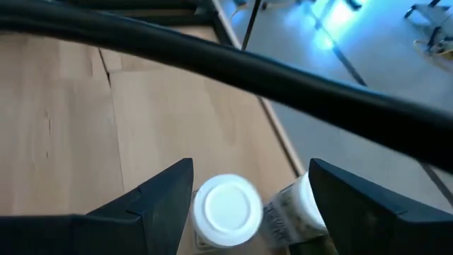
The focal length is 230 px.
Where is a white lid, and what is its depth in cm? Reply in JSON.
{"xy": [310, 213], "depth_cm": 15.6}
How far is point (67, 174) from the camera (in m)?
0.276
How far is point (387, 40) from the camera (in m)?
2.341
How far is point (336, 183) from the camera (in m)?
0.082
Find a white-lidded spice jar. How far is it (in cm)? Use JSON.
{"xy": [293, 224], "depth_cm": 17.6}
